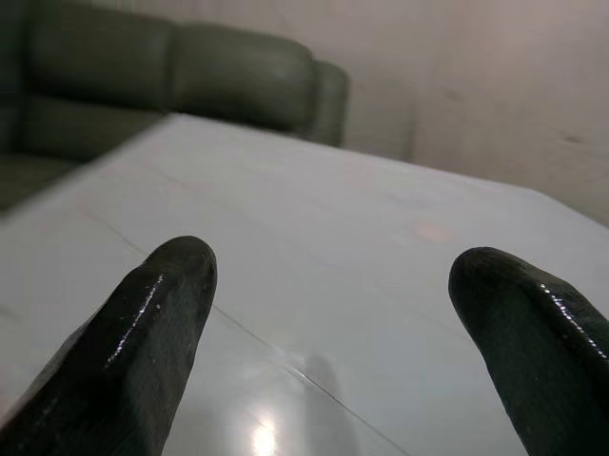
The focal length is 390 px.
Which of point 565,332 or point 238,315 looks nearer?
point 565,332

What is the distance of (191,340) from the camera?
0.084m

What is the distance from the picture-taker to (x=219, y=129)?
0.720 meters

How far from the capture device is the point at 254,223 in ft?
1.198

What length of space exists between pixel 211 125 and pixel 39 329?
1.929 ft

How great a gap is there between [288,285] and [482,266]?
0.658 ft

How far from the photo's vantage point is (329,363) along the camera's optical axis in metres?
0.214

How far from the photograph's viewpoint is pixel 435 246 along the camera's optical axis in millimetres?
407

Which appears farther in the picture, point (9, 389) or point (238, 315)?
point (238, 315)

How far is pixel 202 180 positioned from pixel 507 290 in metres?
0.405

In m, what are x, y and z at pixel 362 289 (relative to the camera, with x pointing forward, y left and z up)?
(0.295, -0.041, -0.048)

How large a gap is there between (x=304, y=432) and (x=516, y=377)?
122 millimetres

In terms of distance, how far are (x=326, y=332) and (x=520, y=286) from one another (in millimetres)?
175

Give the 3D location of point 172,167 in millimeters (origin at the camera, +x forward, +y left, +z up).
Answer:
(466, 166, 73)

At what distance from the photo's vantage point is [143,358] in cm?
6.1

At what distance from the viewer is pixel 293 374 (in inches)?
7.93

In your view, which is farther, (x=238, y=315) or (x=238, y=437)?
(x=238, y=315)

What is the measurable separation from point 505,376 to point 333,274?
0.229m

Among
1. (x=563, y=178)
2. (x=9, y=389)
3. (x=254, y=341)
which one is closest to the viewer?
(x=9, y=389)

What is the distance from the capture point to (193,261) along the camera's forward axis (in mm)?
86

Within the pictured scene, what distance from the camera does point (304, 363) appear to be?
0.210 m

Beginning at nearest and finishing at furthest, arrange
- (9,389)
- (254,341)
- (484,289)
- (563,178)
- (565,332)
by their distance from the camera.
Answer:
(565,332)
(484,289)
(9,389)
(254,341)
(563,178)

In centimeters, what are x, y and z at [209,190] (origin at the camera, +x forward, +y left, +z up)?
(42.2, 10.9, 4.1)
